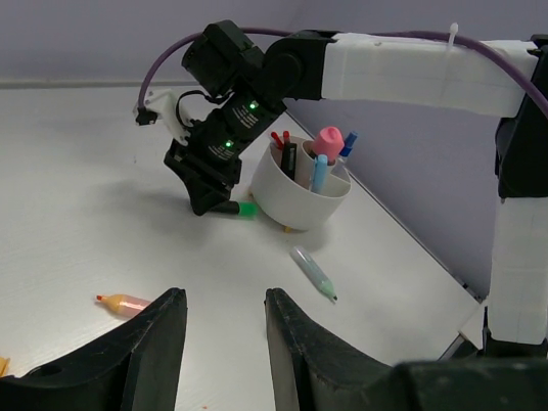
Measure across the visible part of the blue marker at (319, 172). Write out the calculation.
True size: about 5.8 cm
Edges: (316, 193), (323, 154)
Apparent size = sqrt((323 - 316)^2 + (193 - 154)^2) = 40 px
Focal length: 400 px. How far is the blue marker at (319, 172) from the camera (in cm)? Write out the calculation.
Distance = focal length * true size / apparent size = 400 * 5.8 / 40 = 58.0 cm
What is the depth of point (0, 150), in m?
0.525
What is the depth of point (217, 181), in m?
0.529
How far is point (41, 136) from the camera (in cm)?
57.1
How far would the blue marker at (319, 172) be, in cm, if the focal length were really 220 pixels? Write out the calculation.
Distance = focal length * true size / apparent size = 220 * 5.8 / 40 = 31.9 cm
